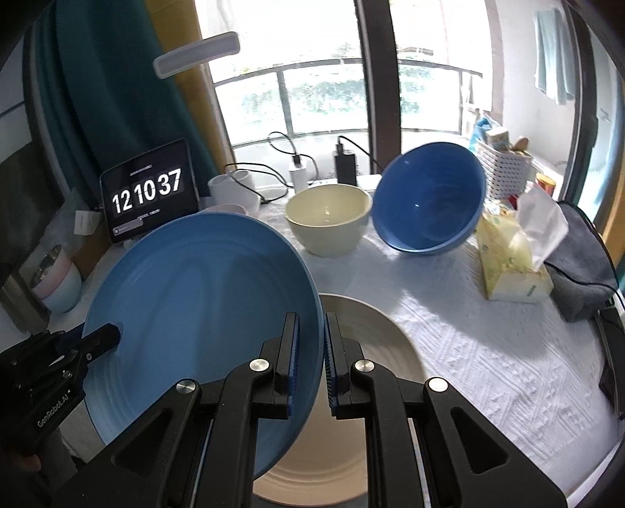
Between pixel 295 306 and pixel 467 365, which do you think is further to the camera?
pixel 467 365

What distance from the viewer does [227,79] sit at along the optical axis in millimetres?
1488

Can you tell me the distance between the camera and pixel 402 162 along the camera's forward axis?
32.3 centimetres

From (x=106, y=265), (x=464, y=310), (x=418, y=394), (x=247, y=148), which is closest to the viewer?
(x=418, y=394)

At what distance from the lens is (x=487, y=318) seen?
8.45 inches

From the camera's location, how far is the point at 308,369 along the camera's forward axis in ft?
0.36

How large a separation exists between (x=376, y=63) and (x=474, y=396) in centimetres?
60.0

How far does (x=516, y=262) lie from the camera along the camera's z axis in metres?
0.20

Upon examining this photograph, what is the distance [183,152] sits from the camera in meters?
0.43

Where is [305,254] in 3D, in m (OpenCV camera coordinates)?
(-0.005, -0.001, 0.349)

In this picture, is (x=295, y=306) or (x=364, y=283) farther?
(x=364, y=283)

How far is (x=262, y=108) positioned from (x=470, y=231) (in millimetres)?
1970

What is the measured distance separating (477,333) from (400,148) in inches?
18.15

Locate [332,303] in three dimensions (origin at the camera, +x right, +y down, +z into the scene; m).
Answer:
(0.023, 0.047, 0.235)

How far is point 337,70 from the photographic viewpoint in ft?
4.78

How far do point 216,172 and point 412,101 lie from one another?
1899mm

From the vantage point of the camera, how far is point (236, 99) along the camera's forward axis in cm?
162.8

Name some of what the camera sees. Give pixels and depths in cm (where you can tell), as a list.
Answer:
- cream plate (389, 350): 19.7 cm
- tissue box (508, 258): 21.1 cm
- cream bowl (327, 219)
- tilted blue bowl (427, 199): 33.1 cm
